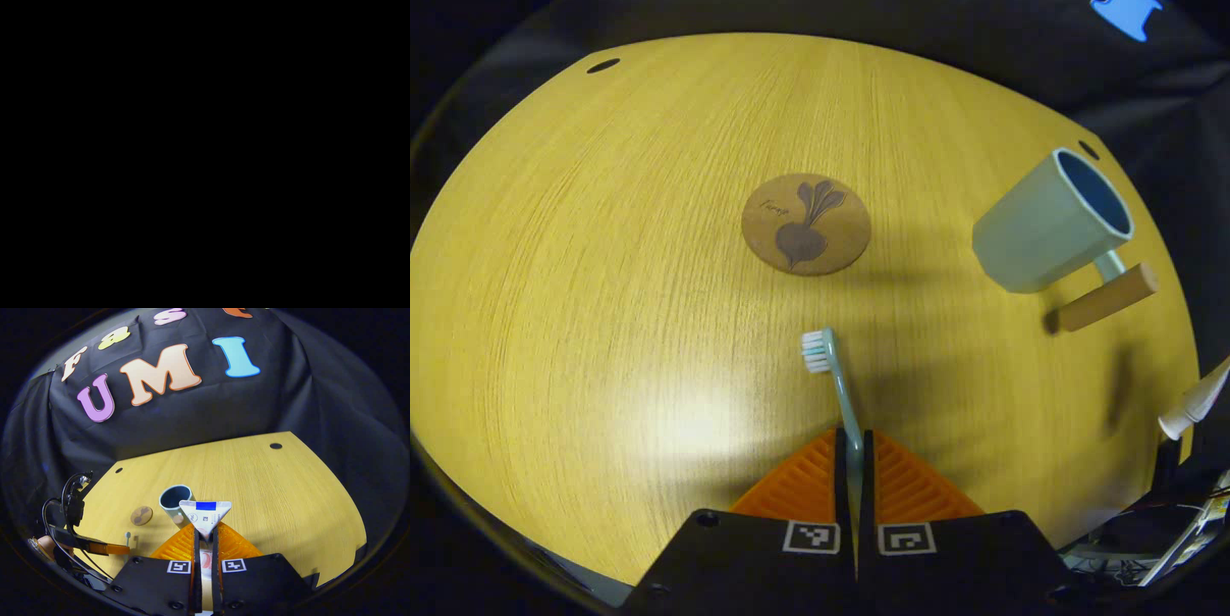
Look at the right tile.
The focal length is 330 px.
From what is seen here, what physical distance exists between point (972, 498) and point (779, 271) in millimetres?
195

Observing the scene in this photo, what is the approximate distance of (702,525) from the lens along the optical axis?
68 millimetres

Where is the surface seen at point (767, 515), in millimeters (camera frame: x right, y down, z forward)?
(-18, 71, 80)

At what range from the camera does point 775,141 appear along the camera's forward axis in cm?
22.8

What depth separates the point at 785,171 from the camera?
0.218 meters

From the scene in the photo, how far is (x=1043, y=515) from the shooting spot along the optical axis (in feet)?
0.476

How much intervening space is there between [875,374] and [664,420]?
0.117m

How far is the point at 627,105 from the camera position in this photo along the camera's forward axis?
0.224 m

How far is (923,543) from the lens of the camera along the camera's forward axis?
58mm

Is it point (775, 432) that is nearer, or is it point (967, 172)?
point (775, 432)

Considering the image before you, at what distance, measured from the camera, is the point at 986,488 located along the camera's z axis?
5.99 inches

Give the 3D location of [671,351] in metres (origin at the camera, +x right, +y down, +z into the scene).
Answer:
(-0.079, 0.026, 0.159)

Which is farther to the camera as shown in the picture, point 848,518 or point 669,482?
point 669,482

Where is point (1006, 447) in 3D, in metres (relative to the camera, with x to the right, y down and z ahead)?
(0.115, 0.102, 0.165)

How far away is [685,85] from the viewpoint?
24.2cm

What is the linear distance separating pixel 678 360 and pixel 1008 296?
0.221 meters

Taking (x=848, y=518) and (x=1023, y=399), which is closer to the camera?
(x=848, y=518)

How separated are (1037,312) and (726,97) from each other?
0.344m

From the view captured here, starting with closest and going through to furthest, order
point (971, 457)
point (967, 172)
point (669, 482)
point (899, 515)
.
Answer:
point (899, 515) < point (669, 482) < point (971, 457) < point (967, 172)

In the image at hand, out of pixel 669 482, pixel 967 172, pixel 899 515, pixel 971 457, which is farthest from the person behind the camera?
pixel 967 172

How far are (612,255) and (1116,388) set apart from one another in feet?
1.349

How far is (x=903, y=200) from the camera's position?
0.743 ft

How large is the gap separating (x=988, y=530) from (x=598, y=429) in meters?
0.181
